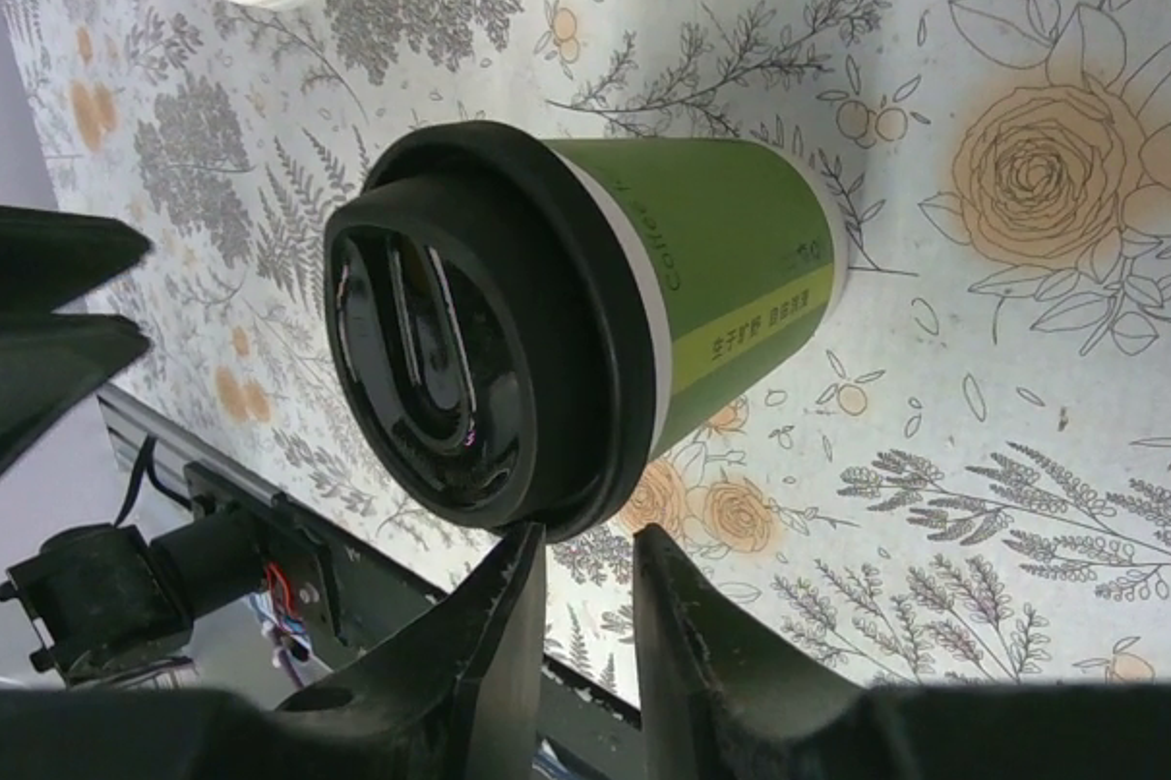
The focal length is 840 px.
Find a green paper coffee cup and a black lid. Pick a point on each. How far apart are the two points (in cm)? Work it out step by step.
Green paper coffee cup: at (581, 283), depth ≈ 14.6 cm
Black lid: at (484, 326), depth ≈ 14.8 cm
Gap across the image ≈ 1.9 cm
Depth gap = 14.8 - 14.6 = 0.2 cm
Total distance = sqrt(gap across the image^2 + depth gap^2) = sqrt(1.9^2 + 0.2^2) = 1.9 cm
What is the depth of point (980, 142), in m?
0.198
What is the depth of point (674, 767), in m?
0.077
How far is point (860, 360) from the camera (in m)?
0.238
